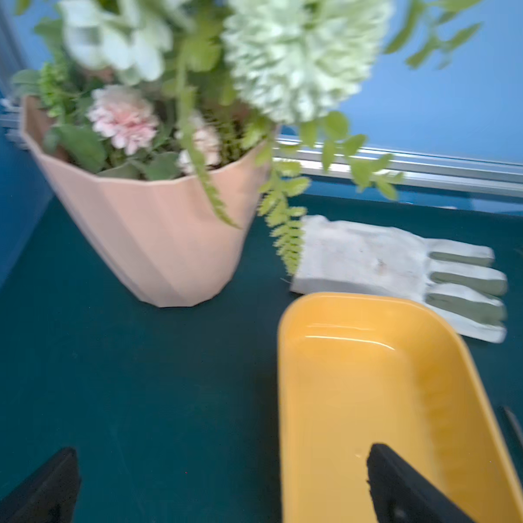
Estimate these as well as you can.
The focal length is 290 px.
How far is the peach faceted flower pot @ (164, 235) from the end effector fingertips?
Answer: 0.146 metres.
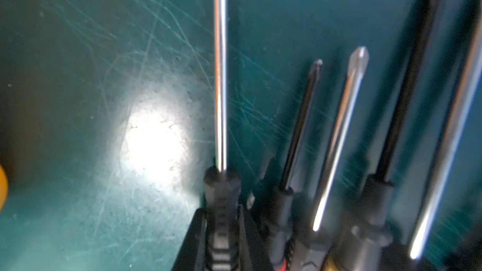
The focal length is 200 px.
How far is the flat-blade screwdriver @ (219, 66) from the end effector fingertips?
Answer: 0.071 metres.
